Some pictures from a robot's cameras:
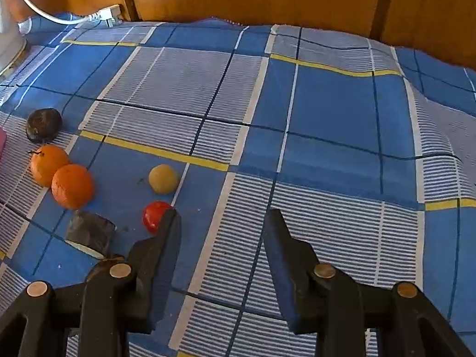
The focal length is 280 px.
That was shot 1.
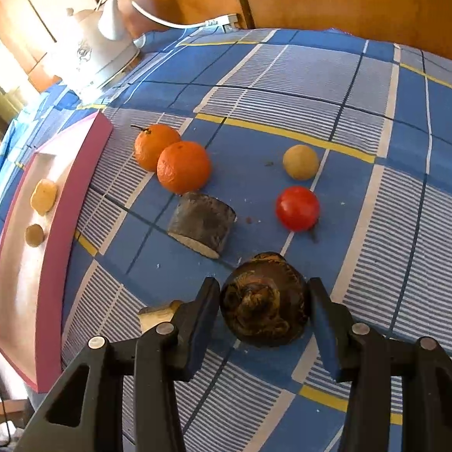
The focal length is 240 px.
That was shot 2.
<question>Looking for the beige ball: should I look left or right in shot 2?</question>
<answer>right</answer>
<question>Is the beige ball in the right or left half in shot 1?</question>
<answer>left</answer>
